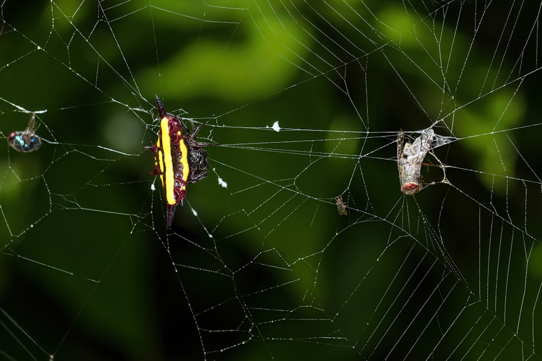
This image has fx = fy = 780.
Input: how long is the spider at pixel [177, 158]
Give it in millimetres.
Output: Around 13 millimetres, longest side.
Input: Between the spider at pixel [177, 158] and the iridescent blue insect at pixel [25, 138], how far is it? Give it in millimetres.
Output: Estimated: 16 millimetres.
